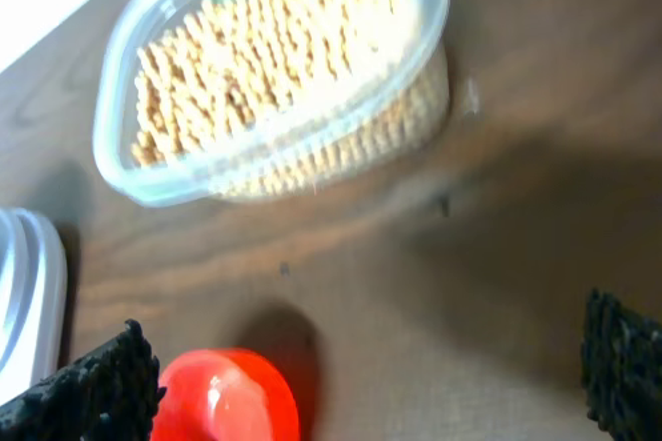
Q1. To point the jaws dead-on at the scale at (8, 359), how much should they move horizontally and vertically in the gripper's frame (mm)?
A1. The gripper should go 212 mm to the left and 127 mm down.

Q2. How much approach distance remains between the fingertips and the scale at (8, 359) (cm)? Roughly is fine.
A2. Estimated 12 cm.

